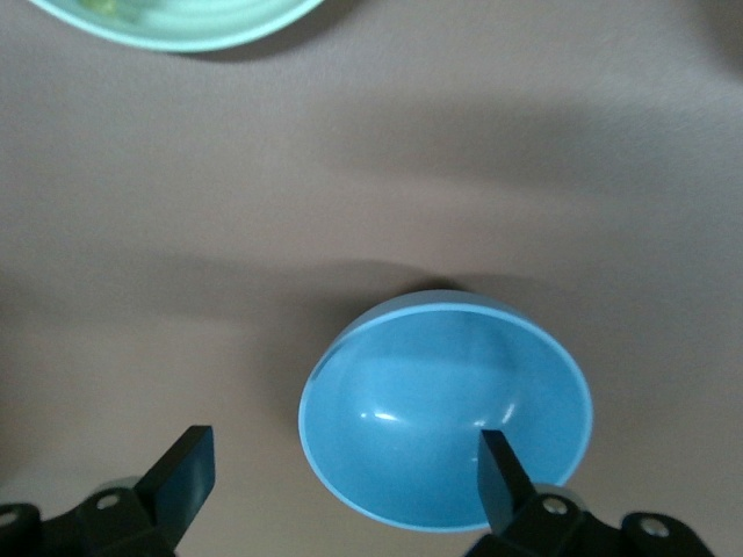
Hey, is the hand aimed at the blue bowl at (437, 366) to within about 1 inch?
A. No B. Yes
A.

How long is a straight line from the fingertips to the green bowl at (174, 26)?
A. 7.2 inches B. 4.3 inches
A.

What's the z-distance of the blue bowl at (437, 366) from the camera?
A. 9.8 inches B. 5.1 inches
A.

